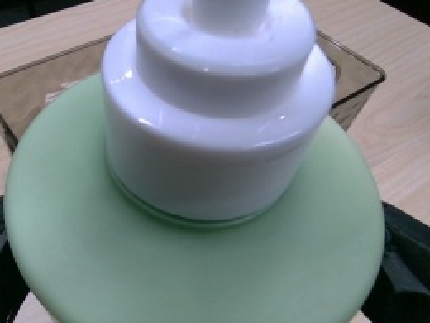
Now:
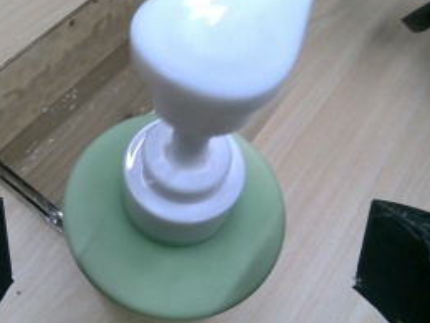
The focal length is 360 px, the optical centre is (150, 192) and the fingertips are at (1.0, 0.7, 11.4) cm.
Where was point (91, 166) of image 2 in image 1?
[79, 97]
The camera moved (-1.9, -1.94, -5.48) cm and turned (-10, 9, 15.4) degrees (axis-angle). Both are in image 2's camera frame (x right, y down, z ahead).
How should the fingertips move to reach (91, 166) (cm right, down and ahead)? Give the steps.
In image 1: (79, 97)
Lens distortion: small
Corrected for the turn = (79, 97) rotated by (10, -9, -15.4) degrees = (-23, 53)
Disparity in x = -23 - 91 = -114 px
Pixels from centre = -23 - 150 = -173 px
Depth = (focal length * move right - pixels from centre * move ahead) / disparity = (360 * (-1.9) - (-173) * (-5.48)) / (-114) = (-684 - 948.04) / (-114) = -1632.04 / (-114) = 14.3 cm
Right of the camera = (x - centre x) * depth / focal length = (91 - 150) * 14.3 / 360 = -2.3 cm
Down from the camera = (y - centre y) * depth / focal length = (166 - 192) * 14.3 / 360 = -1.0 cm
From the fingertips = (right, down, depth) - fingertips = (-2.3, -1.0, 14.3) - (1.0, 0.7, 11.4) = (-3.3, -1.7, 2.9) cm
If I closed now, would that point be between the fingertips? no
